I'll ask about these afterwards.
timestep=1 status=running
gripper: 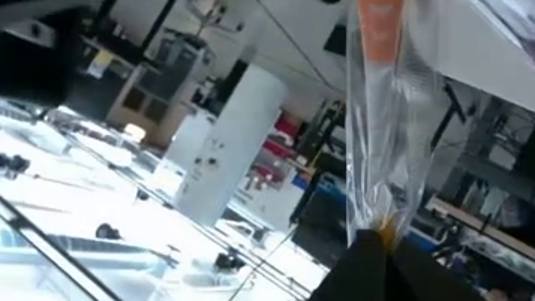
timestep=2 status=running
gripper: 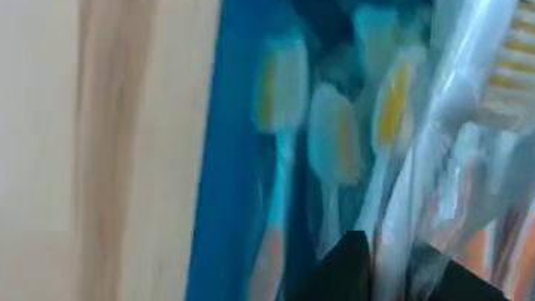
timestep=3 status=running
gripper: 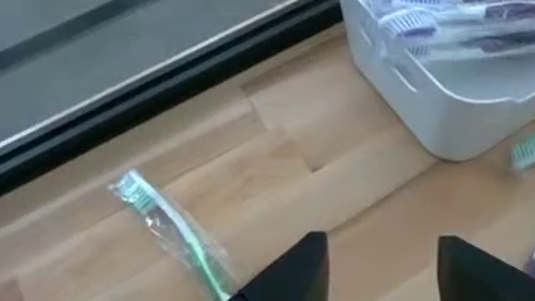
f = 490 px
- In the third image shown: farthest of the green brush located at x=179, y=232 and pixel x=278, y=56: pixel x=278, y=56
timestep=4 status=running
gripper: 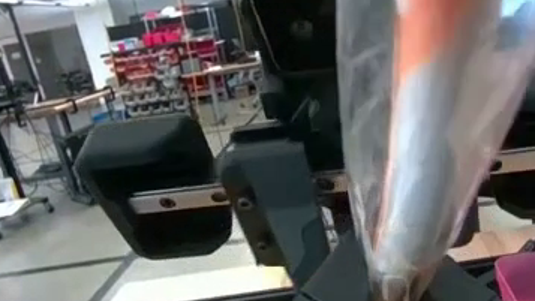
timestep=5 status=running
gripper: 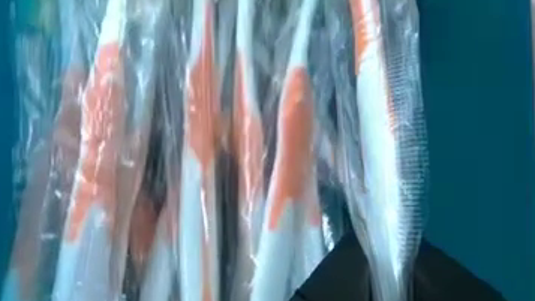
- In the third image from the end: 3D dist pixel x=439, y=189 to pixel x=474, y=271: 0.2 m
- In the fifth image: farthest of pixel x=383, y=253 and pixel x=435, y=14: pixel x=435, y=14
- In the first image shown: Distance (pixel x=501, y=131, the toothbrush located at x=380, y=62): 3.2 m
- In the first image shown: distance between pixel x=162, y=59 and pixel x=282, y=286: 2.4 m
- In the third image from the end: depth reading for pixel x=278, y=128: 0.3 m
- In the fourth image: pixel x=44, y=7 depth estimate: 5.1 m
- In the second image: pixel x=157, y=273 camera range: 0.2 m
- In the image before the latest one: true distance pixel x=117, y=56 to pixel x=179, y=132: 5.5 m
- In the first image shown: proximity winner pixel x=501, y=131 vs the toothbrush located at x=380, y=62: the toothbrush located at x=380, y=62
